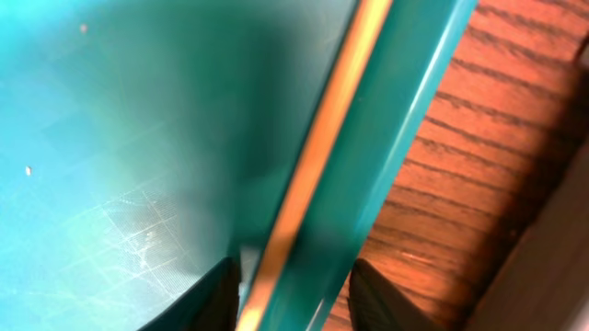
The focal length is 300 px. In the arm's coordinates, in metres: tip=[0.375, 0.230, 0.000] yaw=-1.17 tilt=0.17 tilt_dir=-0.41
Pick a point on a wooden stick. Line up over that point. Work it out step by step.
Wooden stick: pixel (306, 179)
Where the gripper would land: (291, 273)
Offset right in the image ≈ 0.004 m
Offset up in the image ≈ 0.031 m
Image right, in the arm's axes = (cos(yaw), sin(yaw)) = (cos(-1.17), sin(-1.17)) = (0.390, -0.921)
Image up, in the arm's axes = (-sin(yaw), cos(yaw)) = (0.921, 0.390)
Move = offset right · image right + offset up · image up = 0.004 · (0.390, -0.921) + 0.031 · (0.921, 0.390) = (0.030, 0.008) m
Goal = tip + move = (0.375, 0.230) + (0.030, 0.008) = (0.405, 0.238) m
Distance to move = √(0.030² + 0.008²) = 0.031 m
Already lined up (within 0.02 m)? 0.031 ≥ 0.02, so no
